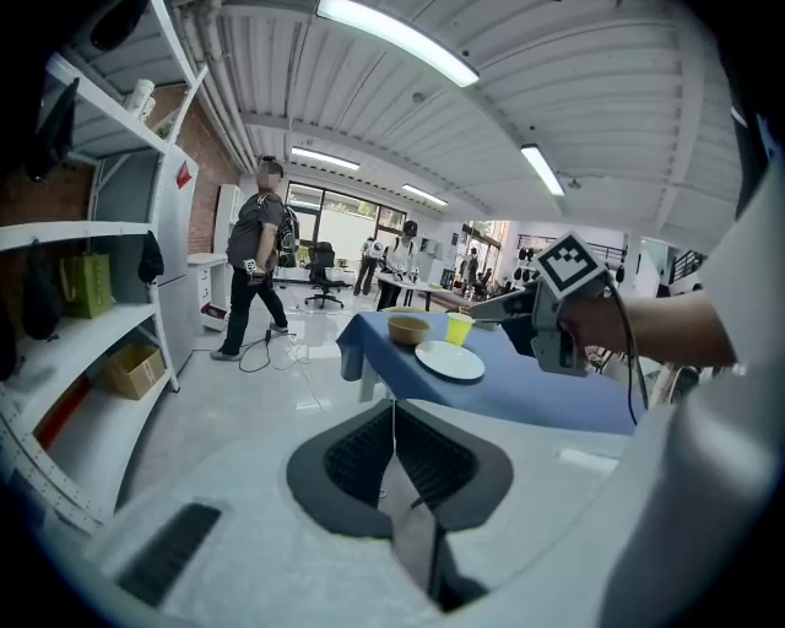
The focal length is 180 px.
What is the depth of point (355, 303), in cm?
358.2
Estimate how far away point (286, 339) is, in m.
1.841
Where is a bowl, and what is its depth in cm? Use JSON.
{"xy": [407, 330], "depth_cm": 41.9}
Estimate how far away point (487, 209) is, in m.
4.295
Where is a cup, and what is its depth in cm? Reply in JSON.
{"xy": [459, 324], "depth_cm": 47.1}
